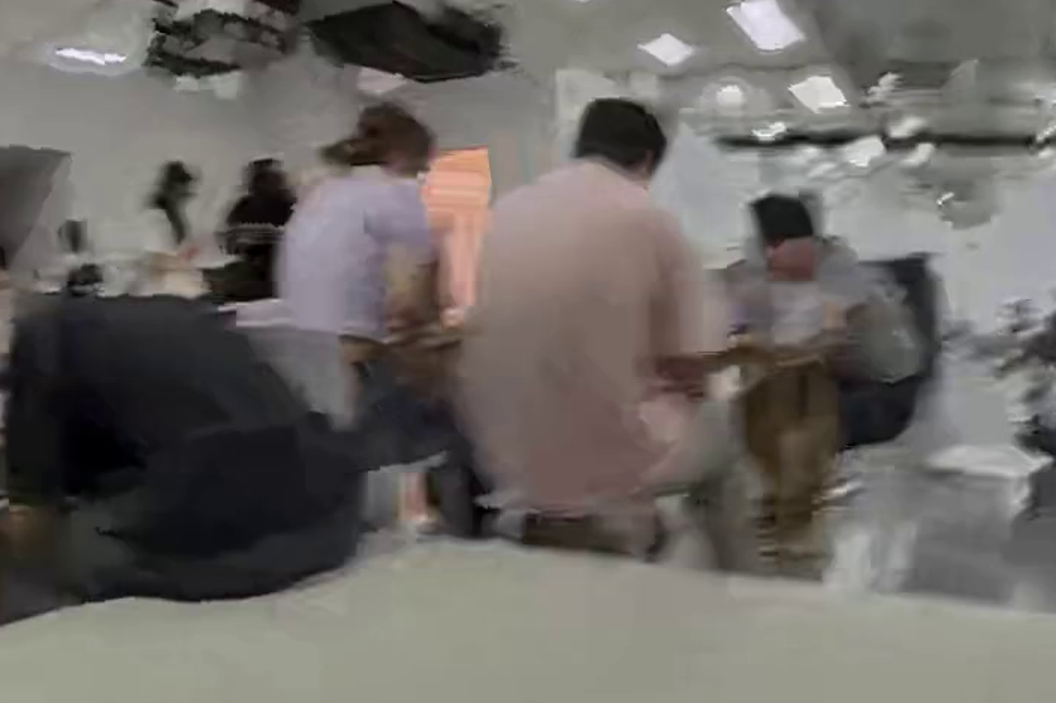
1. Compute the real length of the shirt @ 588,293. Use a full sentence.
The estimated length of the shirt @ 588,293 is 623 mm.
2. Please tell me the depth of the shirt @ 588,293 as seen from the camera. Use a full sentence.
In this image, the depth of the shirt @ 588,293 is roughly 1454 mm.
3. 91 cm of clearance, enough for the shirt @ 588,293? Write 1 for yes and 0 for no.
1
